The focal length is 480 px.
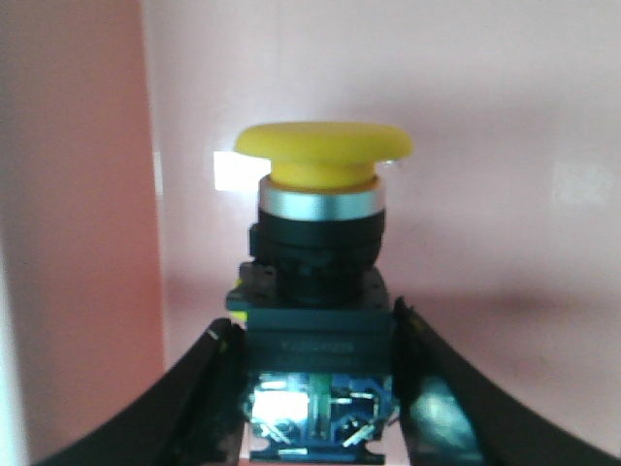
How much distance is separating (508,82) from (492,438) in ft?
0.588

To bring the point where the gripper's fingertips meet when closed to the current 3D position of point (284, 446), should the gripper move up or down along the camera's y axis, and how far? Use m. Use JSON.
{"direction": "down", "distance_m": 0.020}

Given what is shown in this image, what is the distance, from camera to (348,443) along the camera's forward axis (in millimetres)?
111

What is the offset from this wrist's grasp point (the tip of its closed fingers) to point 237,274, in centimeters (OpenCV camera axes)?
(-3.6, -0.7, 10.7)

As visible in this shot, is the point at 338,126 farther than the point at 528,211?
No

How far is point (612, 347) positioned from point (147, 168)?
0.223 m

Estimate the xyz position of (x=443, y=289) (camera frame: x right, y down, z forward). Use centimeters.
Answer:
(6.3, 3.1, 22.1)

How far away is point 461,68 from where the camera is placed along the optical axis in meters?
0.208

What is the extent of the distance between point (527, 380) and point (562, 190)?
0.089 meters

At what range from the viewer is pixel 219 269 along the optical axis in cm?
22.4

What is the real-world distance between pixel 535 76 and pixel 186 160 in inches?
6.18

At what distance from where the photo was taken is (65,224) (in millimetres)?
148

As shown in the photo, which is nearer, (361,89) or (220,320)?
(220,320)

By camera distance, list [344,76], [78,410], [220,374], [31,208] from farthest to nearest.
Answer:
[344,76] → [78,410] → [31,208] → [220,374]

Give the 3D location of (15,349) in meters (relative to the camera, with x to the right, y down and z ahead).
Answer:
(-0.081, 0.035, 0.133)

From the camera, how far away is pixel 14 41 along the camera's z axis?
126 millimetres

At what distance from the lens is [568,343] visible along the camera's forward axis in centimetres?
22.2

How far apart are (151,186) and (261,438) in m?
0.126

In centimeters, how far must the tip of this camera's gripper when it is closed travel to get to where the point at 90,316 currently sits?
8.9

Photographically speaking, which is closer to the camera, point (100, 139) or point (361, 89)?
point (100, 139)

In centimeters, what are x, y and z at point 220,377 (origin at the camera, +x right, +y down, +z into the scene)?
(-1.7, 3.0, 9.1)

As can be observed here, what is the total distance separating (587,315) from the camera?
22.0 centimetres

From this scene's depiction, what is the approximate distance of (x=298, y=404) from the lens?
0.108 meters

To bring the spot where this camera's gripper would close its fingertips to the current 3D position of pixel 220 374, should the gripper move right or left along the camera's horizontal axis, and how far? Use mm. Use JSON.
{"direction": "left", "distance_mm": 20}

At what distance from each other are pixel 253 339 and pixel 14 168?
0.079 m

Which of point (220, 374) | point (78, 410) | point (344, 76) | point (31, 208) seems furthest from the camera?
point (344, 76)

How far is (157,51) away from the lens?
0.210 metres
